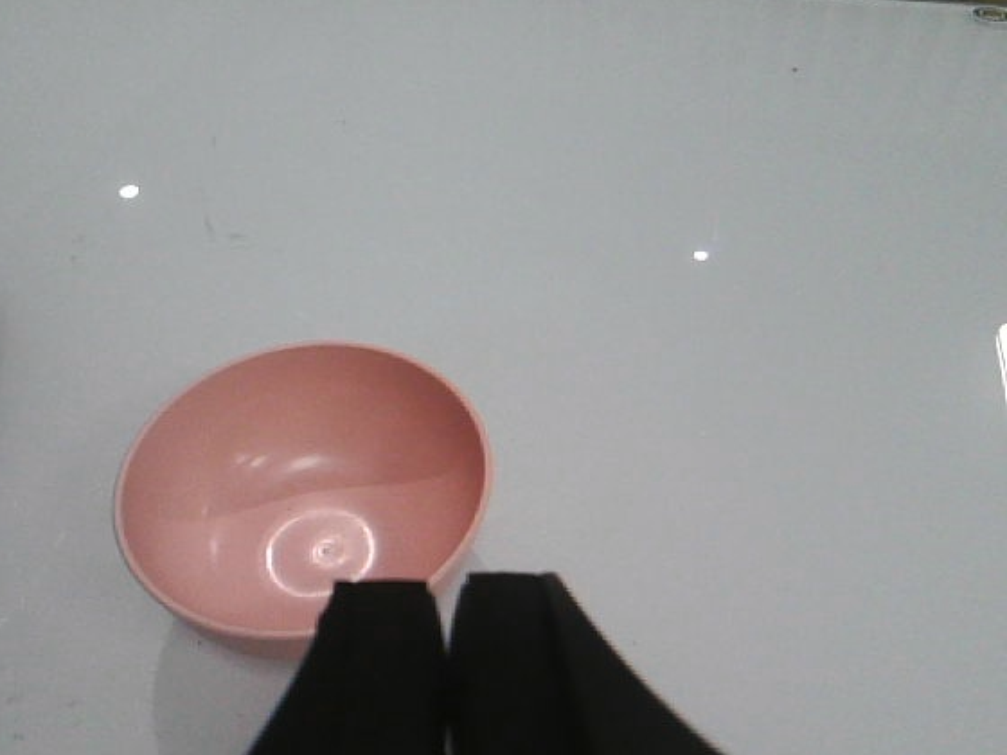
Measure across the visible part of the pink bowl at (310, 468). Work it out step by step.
Physical size: about 13.1 cm
Edge pixels: (124, 557), (477, 418)
Size in pixels = sqrt((477 - 124)^2 + (557 - 418)^2) = 379 px
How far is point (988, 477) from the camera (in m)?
0.379
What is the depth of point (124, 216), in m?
0.540
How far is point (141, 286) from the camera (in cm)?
49.2
